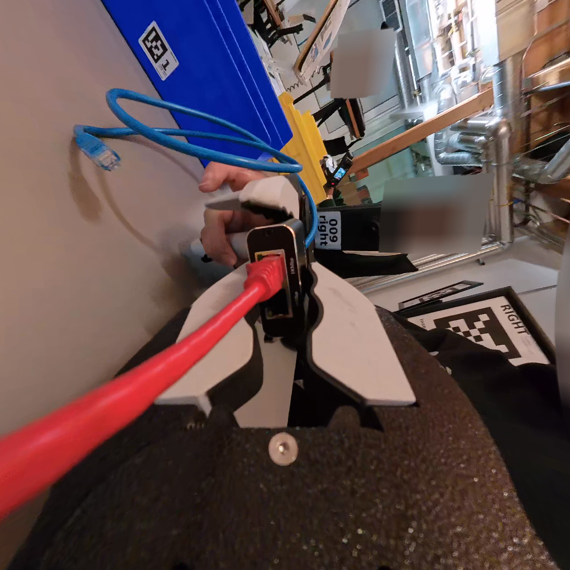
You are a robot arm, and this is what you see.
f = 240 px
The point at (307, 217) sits 8.3 inches from the camera.
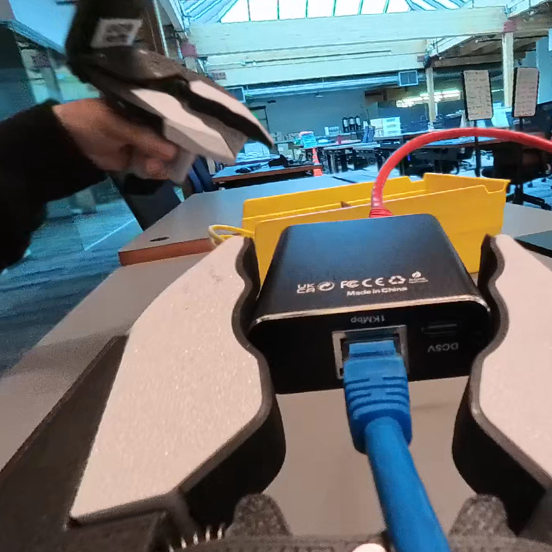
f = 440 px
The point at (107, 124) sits 15.8 inches from the camera.
